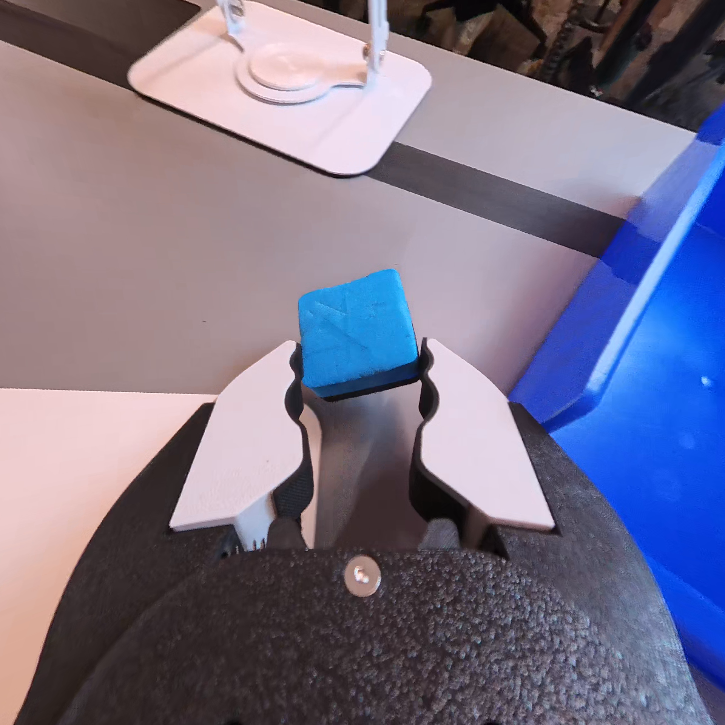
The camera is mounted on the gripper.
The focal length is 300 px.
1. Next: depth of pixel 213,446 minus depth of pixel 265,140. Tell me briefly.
Close to -6.3 in.
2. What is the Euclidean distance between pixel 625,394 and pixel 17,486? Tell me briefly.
Close to 13.0 in.
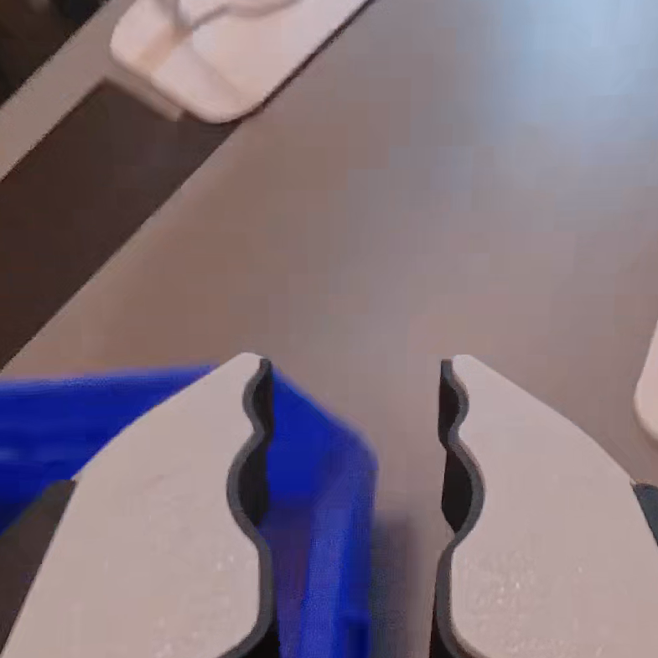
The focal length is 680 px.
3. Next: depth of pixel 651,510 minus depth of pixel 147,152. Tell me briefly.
Close to -14.4 in.
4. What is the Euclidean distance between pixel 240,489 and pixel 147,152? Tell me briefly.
Close to 15.4 in.
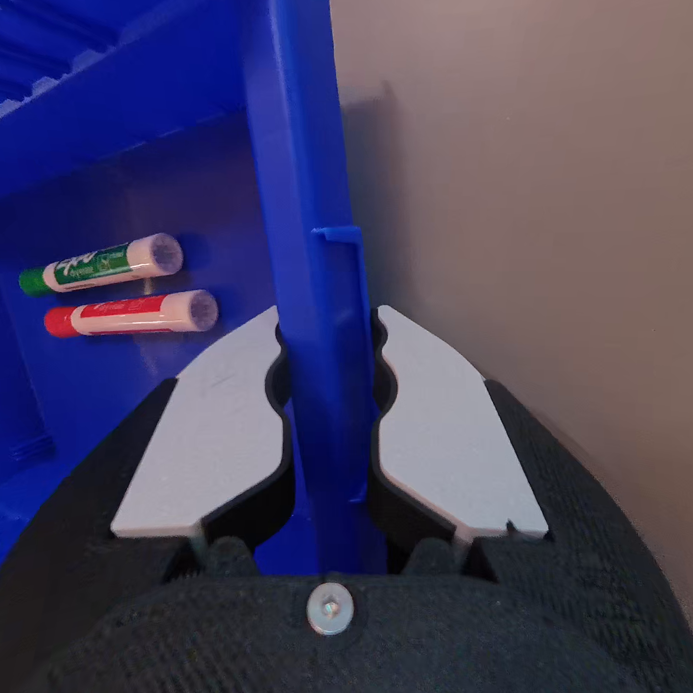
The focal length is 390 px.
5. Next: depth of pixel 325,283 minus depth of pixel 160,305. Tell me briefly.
Close to -2.8 in.
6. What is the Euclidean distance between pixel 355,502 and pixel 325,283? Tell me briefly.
Close to 2.6 in.
